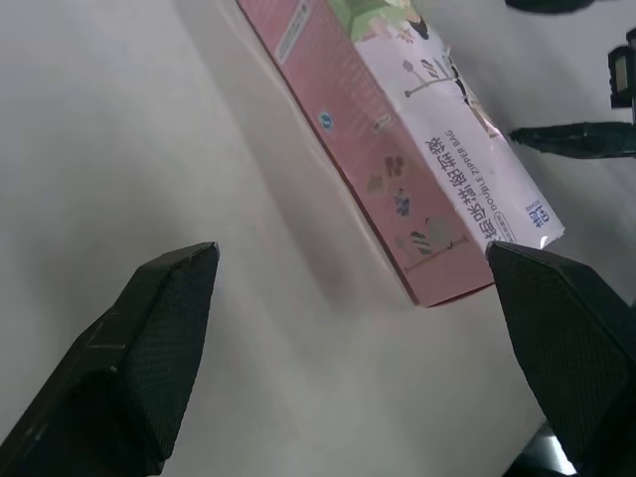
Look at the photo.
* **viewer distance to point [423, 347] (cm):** 17.0
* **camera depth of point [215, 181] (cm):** 16.5
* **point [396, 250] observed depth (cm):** 17.9
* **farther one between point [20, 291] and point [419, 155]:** point [419, 155]
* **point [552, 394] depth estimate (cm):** 7.3
